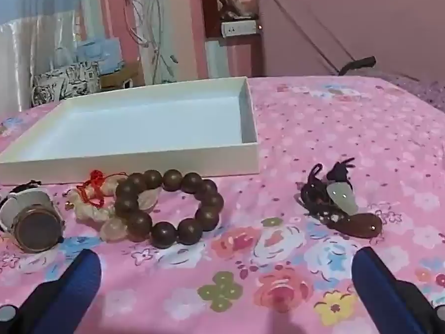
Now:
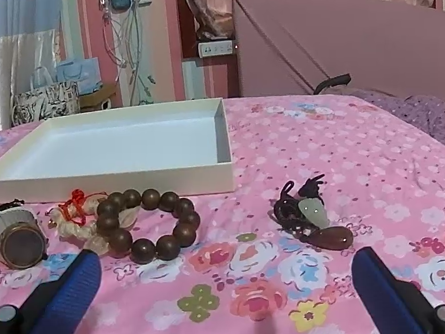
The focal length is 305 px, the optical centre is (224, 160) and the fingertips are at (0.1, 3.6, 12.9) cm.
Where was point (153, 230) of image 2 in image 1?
[174, 213]
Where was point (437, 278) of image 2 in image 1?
out of view
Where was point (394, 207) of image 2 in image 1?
[424, 195]
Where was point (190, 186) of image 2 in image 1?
[214, 167]
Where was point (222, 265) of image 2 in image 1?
[246, 251]
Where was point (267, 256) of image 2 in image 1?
[293, 242]
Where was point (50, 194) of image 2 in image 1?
[67, 174]
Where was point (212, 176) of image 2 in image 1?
[236, 157]
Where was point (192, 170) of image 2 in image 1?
[216, 151]
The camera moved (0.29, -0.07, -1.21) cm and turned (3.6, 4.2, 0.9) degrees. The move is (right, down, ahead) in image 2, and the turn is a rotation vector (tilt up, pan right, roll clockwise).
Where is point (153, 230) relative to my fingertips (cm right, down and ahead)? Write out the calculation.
In image 1: (174, 213)
Lens distortion: small
Corrected for the turn = (174, 213) rotated by (-3.6, -4.2, -0.9) degrees = (151, 235)
Disparity in y = 235 - 230 = 5 px, too small to triangulate
Depth ≈ 25.6 cm
Right of the camera ≈ -6.2 cm
Down from the camera ≈ 6.2 cm
Offset = (right, down, depth) - fingertips = (-6.2, 6.2, 25.6) - (0.1, 3.6, 12.9) = (-6.3, 2.6, 12.7) cm
Between the fingers? no
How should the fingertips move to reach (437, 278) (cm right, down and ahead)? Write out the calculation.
In image 1: out of view, so can't triangulate
Depth ≈ 16.8 cm
Right of the camera ≈ 15.3 cm
Down from the camera ≈ 8.6 cm
Offset = (right, down, depth) - fingertips = (15.3, 8.6, 16.8) - (0.1, 3.6, 12.9) = (15.2, 5.0, 3.9) cm
Between the fingers? no
